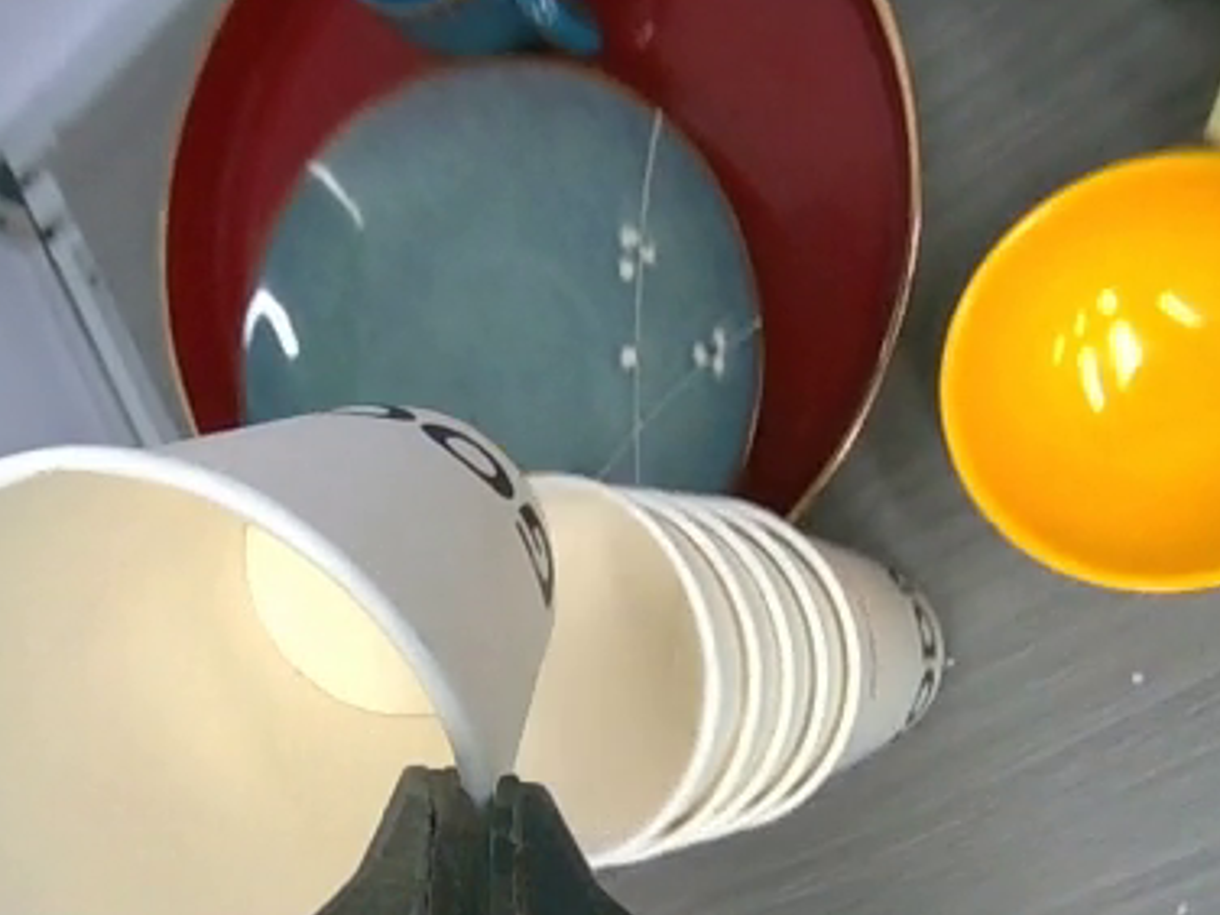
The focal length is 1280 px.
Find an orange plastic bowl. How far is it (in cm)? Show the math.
Location: (1189, 352)
Edge pixels: (1185, 154), (1185, 588)
Span in pixels = 588 - 154 = 434 px
True span ≈ 11.0 cm
Depth = focal length · true span / span in pixels = 1280 · 11.0 / 434 = 32.4 cm
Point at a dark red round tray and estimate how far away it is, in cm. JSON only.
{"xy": [741, 8], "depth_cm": 41.9}
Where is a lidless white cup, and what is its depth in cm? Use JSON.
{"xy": [128, 692], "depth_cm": 19.3}
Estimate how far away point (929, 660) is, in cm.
40.1
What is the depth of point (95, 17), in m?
0.565
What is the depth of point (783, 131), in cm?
41.5
